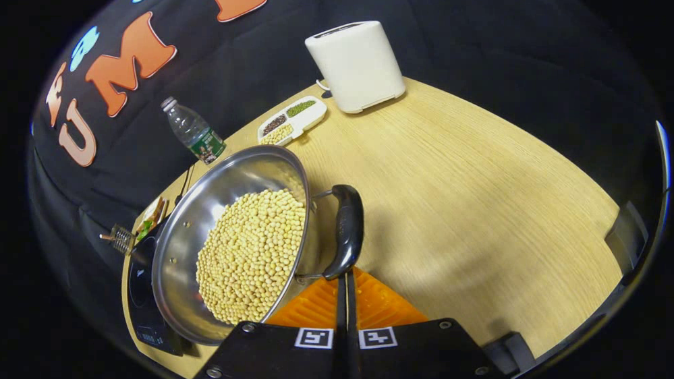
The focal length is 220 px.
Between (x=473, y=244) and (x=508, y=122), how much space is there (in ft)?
0.59

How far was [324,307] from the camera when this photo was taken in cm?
9.4

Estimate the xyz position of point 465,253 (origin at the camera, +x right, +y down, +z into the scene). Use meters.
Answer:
(0.097, 0.057, 0.137)

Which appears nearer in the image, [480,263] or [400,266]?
[480,263]

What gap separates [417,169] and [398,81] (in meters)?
0.17

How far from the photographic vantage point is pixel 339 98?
0.30 meters

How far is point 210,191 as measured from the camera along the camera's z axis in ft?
0.92

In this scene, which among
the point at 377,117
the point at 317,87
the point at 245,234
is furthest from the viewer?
the point at 317,87

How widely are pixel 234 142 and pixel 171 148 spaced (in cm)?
29.7

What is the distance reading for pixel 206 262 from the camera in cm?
23.9

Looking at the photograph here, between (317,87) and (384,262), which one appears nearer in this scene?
(384,262)

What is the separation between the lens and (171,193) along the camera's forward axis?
534mm

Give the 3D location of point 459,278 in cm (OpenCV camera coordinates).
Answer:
(8.8, 7.6, 12.8)

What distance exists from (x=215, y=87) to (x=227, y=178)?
1.478 ft

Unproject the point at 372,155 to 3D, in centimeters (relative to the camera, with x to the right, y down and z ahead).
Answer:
(4.2, -4.6, 25.5)

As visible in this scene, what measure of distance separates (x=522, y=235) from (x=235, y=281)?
0.923 feet

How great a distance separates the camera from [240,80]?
52.6cm

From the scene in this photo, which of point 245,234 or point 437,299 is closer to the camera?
point 437,299

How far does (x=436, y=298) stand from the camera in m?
0.13

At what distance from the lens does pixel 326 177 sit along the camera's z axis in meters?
0.27

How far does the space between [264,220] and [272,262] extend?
6.3 centimetres

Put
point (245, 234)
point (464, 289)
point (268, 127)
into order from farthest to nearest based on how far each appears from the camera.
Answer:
1. point (268, 127)
2. point (245, 234)
3. point (464, 289)

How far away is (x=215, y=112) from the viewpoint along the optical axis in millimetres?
562
